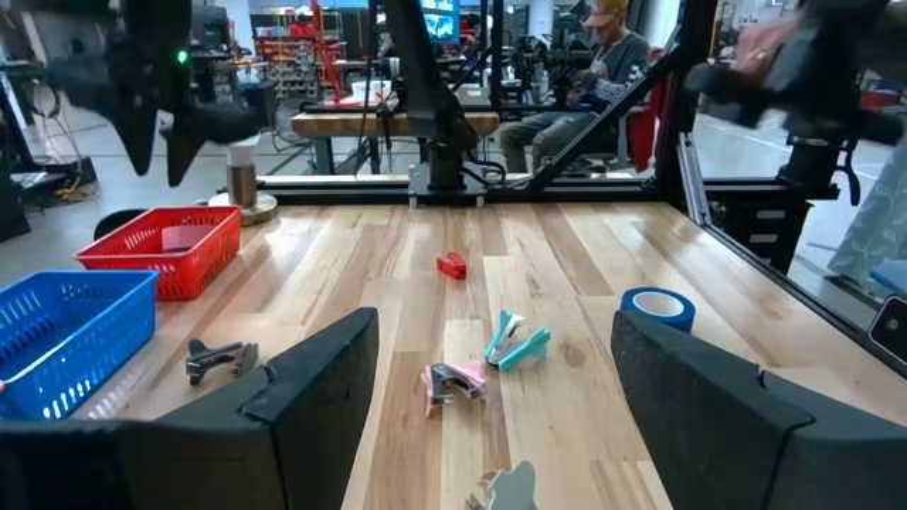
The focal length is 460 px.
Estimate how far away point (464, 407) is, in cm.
33.5
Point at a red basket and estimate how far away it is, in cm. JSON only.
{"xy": [184, 267], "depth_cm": 45.9}
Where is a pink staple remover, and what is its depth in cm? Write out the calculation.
Location: (442, 374)
Edge pixels: (427, 390), (485, 380)
Apparent size = √((485 − 427)² + (390 − 380)²) = 59 px
True size ≈ 4.4 cm
Distance = focal length × true size ÷ apparent size = 460 × 4.4 ÷ 59 = 34.3 cm
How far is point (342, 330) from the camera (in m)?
0.09
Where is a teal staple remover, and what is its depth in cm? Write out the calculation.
Location: (505, 353)
Edge pixels: (494, 336), (544, 356)
Apparent size = √((544 − 494)² + (356 − 336)²) = 54 px
True size ≈ 4.5 cm
Distance = focal length × true size ÷ apparent size = 460 × 4.5 ÷ 54 = 38.3 cm
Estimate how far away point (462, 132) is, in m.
0.71
